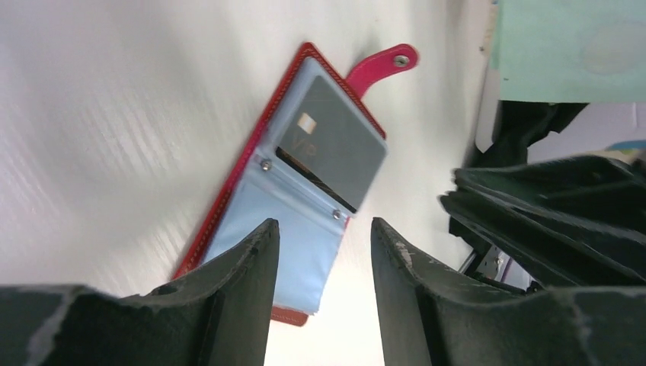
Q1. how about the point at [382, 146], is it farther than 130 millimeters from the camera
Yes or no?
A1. yes

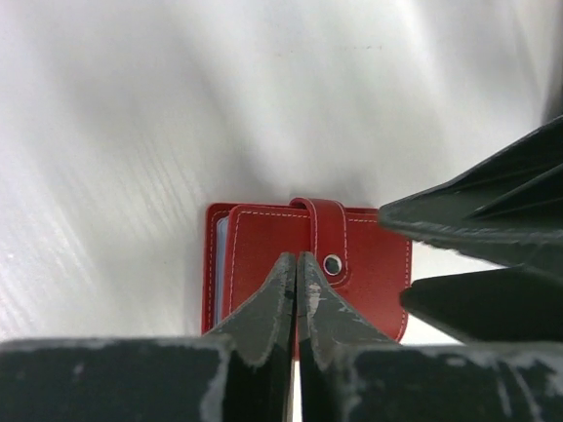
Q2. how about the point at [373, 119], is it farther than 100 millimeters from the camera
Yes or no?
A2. yes

